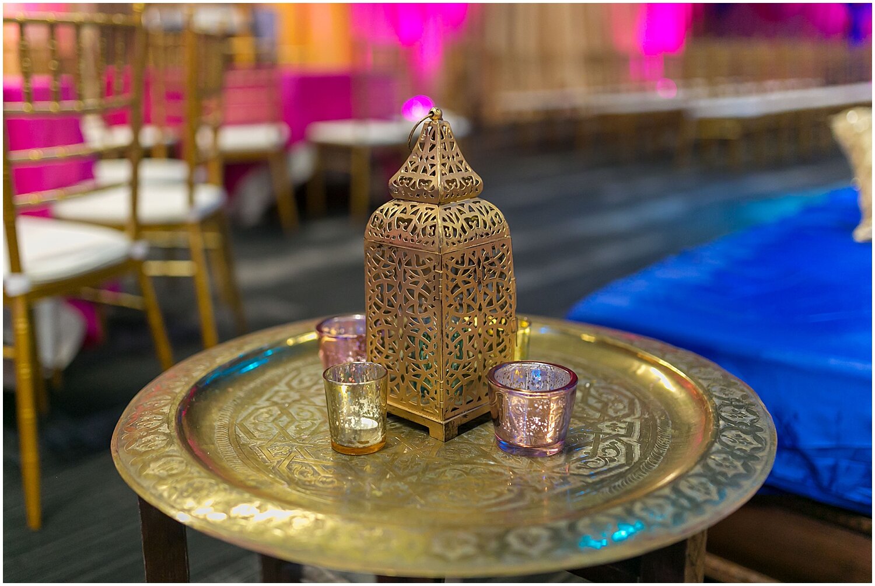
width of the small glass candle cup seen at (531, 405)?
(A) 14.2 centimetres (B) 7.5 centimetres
B

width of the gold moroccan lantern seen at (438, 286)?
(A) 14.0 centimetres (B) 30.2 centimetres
A

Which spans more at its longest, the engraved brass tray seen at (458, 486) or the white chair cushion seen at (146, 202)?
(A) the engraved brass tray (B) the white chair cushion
A

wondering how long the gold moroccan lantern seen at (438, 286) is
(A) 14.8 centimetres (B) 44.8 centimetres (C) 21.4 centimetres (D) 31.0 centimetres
D

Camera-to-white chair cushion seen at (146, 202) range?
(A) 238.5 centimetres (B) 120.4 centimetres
A

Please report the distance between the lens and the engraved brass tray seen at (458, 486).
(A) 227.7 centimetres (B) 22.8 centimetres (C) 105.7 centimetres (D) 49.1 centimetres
C

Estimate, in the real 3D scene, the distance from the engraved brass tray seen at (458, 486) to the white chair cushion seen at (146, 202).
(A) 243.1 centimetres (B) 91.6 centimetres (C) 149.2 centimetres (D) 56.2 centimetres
C

